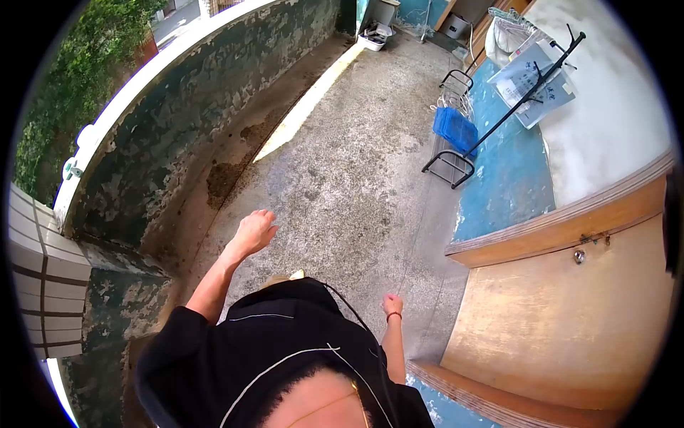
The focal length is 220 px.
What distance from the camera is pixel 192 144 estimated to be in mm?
1133

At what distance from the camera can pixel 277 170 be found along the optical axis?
1498 mm

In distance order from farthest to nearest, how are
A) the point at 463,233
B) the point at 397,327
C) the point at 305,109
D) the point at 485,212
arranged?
the point at 305,109
the point at 463,233
the point at 485,212
the point at 397,327

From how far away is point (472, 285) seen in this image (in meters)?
1.459

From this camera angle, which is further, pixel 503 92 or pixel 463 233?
pixel 463 233

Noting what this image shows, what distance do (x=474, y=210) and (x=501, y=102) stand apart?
3.974 feet

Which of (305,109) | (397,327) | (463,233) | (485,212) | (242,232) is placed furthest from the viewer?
(305,109)

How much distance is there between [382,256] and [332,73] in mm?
1864

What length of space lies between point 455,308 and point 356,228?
1.004 meters

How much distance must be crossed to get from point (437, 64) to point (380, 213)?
282.4 cm

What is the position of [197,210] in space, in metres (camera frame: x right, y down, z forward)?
(-1.051, -0.082, 1.293)

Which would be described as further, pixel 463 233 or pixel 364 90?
pixel 364 90

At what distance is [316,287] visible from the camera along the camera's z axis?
0.540 m

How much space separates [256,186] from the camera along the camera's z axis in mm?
1440

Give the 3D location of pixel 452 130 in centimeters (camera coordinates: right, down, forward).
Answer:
(91.5, -78.9, 162.2)

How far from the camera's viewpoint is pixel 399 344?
0.499 metres

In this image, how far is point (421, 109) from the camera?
2043 mm

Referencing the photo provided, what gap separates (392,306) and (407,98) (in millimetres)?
2226

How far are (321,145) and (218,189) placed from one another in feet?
2.793

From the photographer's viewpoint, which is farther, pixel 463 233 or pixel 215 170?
pixel 463 233

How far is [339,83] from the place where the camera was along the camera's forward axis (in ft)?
6.257

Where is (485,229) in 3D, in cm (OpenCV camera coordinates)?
(95.7, 5.1, 129.4)

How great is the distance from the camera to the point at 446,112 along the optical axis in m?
1.620
